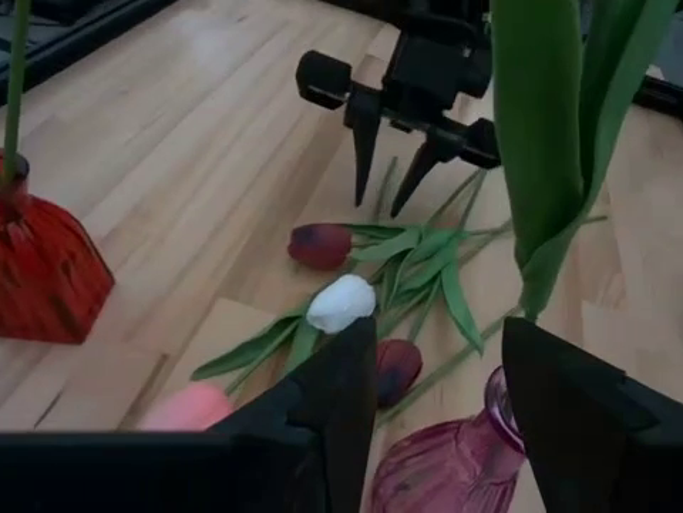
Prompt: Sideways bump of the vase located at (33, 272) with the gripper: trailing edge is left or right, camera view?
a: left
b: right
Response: b

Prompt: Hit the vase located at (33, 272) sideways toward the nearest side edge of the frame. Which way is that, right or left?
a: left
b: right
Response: a

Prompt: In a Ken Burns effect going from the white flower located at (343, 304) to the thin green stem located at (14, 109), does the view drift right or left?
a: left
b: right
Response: a

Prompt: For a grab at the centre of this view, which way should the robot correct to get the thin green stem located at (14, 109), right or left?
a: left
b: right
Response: a

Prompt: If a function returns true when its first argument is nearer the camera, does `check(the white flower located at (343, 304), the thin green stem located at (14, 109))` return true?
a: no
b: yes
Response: a

